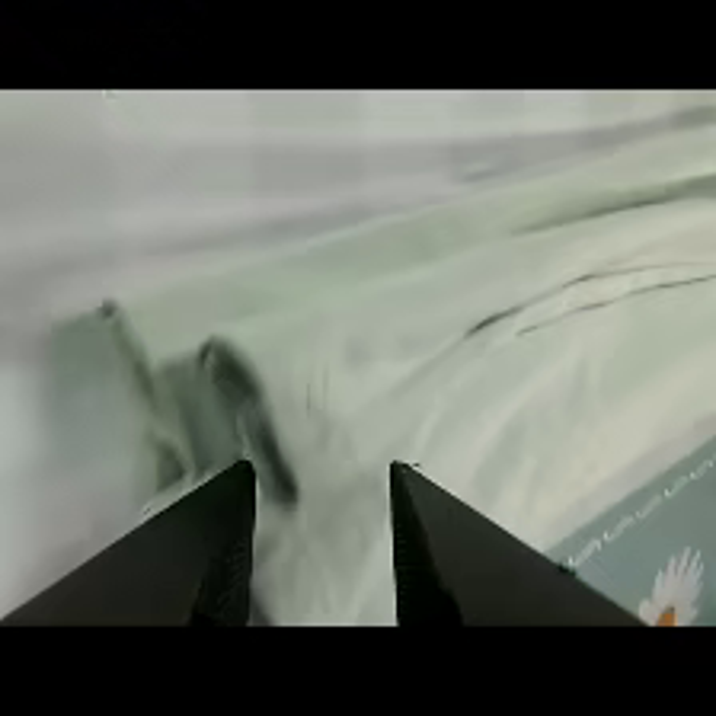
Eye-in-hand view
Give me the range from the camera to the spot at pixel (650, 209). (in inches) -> Its depth is about 14 in.
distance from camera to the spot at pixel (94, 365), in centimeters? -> The spot at pixel (94, 365) sits about 18 cm away.
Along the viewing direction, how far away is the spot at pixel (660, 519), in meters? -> 0.44 m, roughly.
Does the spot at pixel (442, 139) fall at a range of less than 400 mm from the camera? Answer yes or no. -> Yes.
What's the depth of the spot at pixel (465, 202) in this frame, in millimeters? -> Around 255 mm.
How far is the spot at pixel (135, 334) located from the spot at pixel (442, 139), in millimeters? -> It's about 118 mm.
